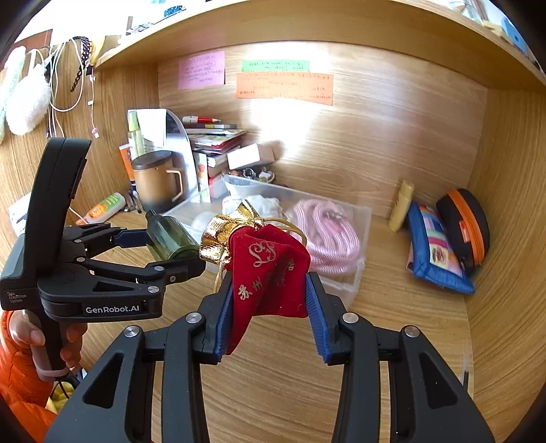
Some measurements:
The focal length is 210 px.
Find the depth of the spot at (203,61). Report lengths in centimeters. That's 36.5 cm.
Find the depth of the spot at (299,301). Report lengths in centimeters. That's 11.9 cm.
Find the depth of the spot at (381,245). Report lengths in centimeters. That's 33.9 cm.
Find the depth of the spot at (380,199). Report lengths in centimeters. That's 39.6 cm.
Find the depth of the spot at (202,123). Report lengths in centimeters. That's 41.6 cm.
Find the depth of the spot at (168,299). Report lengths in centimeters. That's 24.1 cm.
